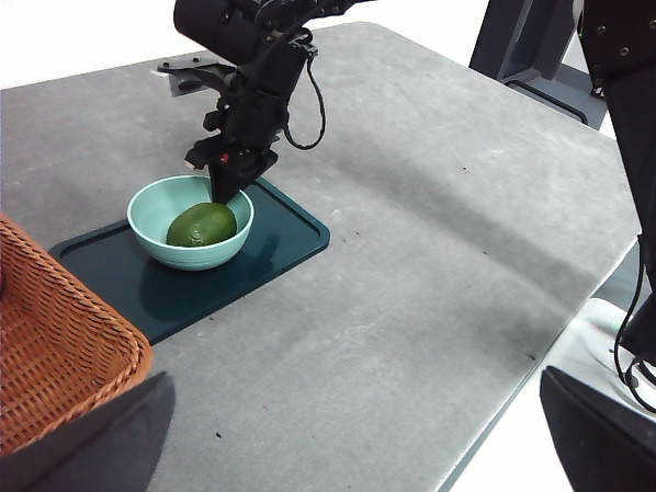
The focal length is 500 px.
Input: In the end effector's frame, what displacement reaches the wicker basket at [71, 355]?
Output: 245 millimeters to the left; 151 millimeters down; 266 millimeters forward
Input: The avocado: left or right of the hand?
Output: Left
